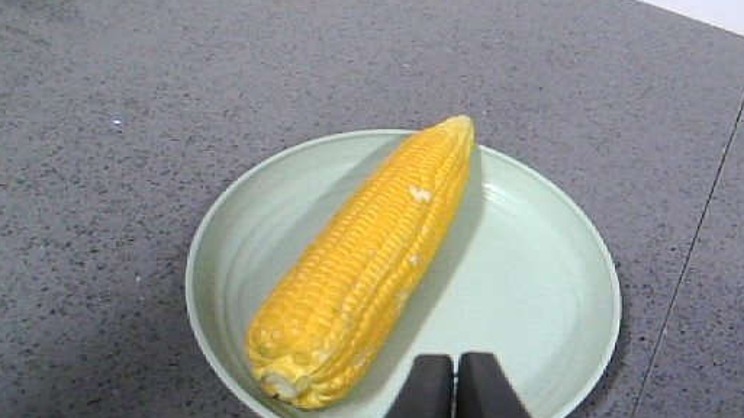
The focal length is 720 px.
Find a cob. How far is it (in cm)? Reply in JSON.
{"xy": [324, 322], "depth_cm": 27.5}
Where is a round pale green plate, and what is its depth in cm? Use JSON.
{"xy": [521, 286], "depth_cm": 35.4}
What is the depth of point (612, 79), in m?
0.519
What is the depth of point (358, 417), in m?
0.290
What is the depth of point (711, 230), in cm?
41.6
